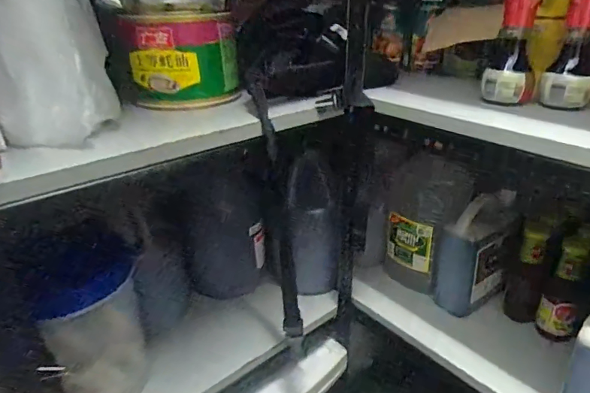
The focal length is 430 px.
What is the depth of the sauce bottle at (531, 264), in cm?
76.2
